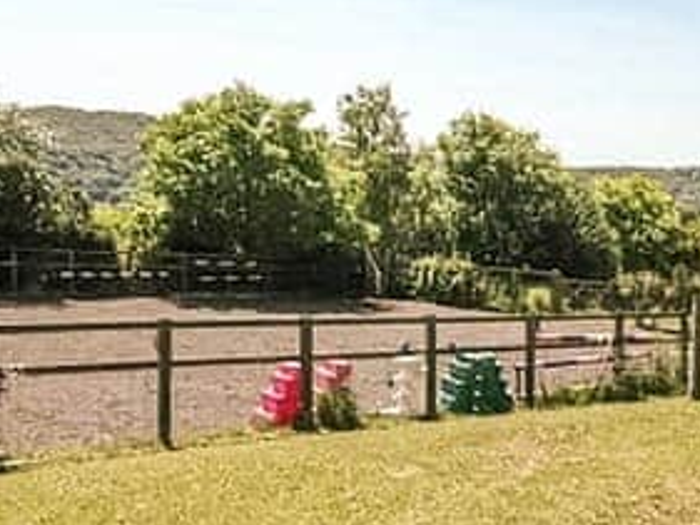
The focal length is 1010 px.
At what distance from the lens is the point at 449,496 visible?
737 cm

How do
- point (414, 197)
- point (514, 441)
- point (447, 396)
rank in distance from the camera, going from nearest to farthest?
1. point (514, 441)
2. point (447, 396)
3. point (414, 197)

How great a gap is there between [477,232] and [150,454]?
32.5 m

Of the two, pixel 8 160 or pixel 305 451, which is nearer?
pixel 305 451

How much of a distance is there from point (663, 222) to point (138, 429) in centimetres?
4119

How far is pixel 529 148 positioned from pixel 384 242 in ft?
32.6

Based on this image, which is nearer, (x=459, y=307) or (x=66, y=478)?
(x=66, y=478)

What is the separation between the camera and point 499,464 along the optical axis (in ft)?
27.8

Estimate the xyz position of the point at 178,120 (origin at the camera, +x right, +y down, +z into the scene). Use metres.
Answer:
(-5.83, -4.87, 35.36)

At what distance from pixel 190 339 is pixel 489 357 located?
9.35m

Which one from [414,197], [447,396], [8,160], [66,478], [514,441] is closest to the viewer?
[66,478]

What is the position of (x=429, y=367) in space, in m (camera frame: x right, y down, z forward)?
(0.88, 1.13, 10.97)

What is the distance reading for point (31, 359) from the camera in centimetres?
1678

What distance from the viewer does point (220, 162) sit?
33319 millimetres

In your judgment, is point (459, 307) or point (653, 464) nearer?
point (653, 464)

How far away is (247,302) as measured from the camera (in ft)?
101

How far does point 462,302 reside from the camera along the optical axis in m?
33.5

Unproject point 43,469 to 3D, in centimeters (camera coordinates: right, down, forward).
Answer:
(-238, 162, 821)

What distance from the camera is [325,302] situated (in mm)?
31962

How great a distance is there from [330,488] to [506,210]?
34.5 m

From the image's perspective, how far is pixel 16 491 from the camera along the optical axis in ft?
24.1

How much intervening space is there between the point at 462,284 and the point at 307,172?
6.54m

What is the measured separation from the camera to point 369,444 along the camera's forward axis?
30.4 ft
